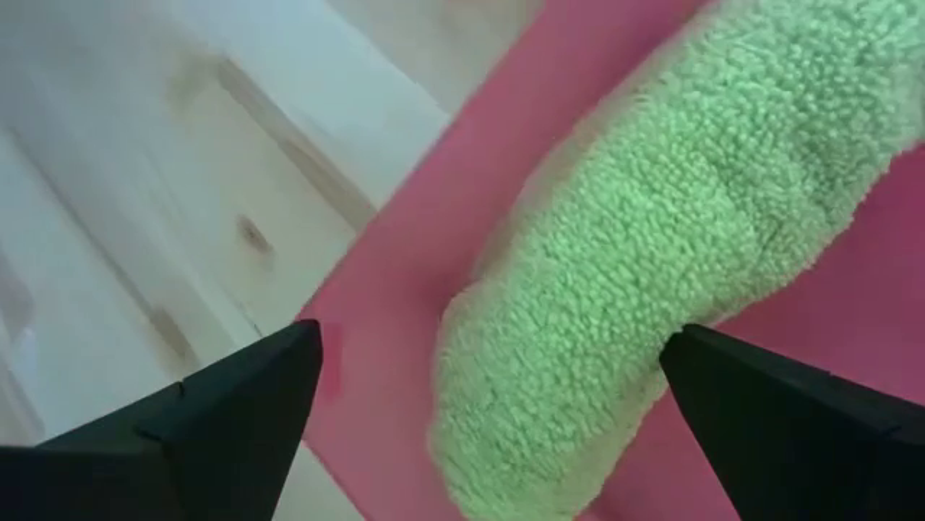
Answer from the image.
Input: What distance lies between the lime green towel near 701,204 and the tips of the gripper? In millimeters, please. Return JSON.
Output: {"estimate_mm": 52}
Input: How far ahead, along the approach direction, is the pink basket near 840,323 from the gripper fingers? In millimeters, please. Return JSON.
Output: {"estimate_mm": 16}
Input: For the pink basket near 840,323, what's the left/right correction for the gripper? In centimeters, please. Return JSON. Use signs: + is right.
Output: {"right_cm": 9.3}
